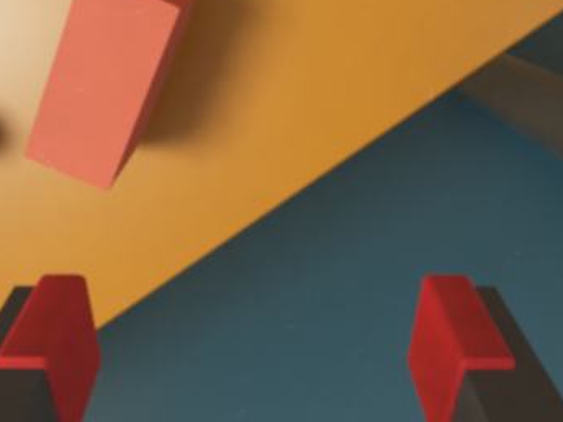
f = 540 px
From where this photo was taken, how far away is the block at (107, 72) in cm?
22.3 cm
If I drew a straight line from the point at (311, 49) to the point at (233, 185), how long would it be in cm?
8.9 cm
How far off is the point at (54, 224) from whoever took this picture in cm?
32.1 cm
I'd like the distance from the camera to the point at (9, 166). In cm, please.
30.4 cm
